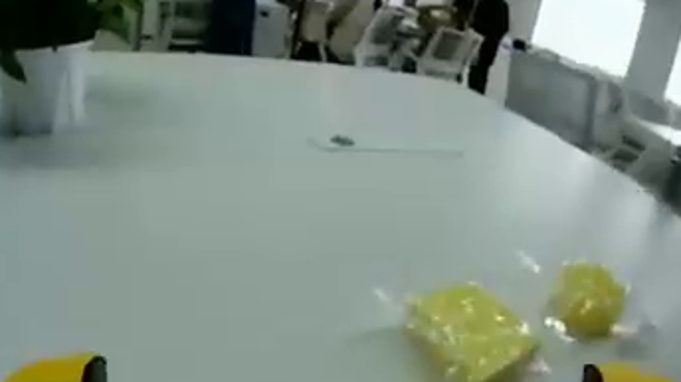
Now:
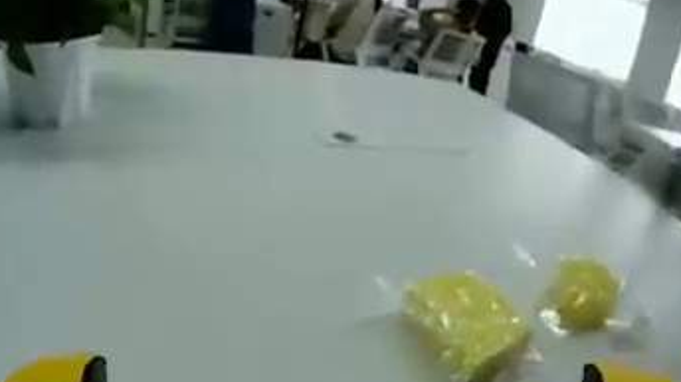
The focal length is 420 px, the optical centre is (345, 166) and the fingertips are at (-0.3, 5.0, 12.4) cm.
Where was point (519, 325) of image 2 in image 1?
[526, 337]
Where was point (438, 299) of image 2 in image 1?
[442, 312]
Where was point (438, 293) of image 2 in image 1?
[441, 306]
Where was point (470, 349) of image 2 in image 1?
[474, 364]
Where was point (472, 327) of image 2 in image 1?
[476, 341]
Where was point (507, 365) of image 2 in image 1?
[513, 378]
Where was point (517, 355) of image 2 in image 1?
[523, 367]
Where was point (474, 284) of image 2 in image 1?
[477, 294]
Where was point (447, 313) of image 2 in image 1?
[451, 326]
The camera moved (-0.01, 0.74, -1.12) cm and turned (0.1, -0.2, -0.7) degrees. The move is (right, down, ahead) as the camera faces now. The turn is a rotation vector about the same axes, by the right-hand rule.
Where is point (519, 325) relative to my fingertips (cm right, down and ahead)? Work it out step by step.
Same point in image 1: (526, 337)
Lens distortion: too large to triangulate
Estimated depth ~ 29.3 cm
Right of the camera ~ 13.7 cm
Down from the camera ~ 12.5 cm
Offset = (right, down, depth) - fingertips = (13.7, 12.5, 29.3) - (-0.3, 5.0, 12.4) = (14.0, 7.5, 16.9) cm
Would closing now pinch that exact spot? no
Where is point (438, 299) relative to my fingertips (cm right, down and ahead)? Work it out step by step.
Same point in image 1: (442, 312)
Lens distortion: too large to triangulate
Estimated depth ~ 30.8 cm
Right of the camera ~ 7.2 cm
Down from the camera ~ 10.3 cm
Offset = (right, down, depth) - fingertips = (7.2, 10.3, 30.8) - (-0.3, 5.0, 12.4) = (7.5, 5.3, 18.4) cm
Would closing now pinch that exact spot? no
